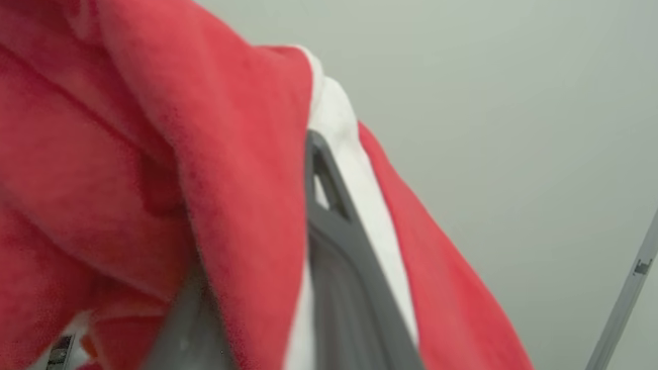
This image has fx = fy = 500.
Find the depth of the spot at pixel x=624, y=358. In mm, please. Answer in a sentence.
The camera is separated from the spot at pixel x=624, y=358 by 1211 millimetres.

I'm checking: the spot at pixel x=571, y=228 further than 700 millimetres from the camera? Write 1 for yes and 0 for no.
1

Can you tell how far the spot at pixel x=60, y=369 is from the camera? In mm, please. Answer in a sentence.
Seen from the camera, the spot at pixel x=60, y=369 lies at a depth of 631 millimetres.

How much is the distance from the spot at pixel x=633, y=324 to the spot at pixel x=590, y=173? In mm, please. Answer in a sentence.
Measured in 3D, the distance from the spot at pixel x=633, y=324 to the spot at pixel x=590, y=173 is 468 millimetres.

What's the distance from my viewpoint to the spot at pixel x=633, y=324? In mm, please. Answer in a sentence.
Looking through the camera, the spot at pixel x=633, y=324 is about 1197 millimetres away.

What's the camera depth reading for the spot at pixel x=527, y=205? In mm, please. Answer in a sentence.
The depth at the spot at pixel x=527, y=205 is 896 millimetres.

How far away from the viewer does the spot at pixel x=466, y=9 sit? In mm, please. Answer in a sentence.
The depth of the spot at pixel x=466, y=9 is 680 millimetres.

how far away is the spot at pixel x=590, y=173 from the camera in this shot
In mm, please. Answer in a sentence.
The spot at pixel x=590, y=173 is at a depth of 940 millimetres.

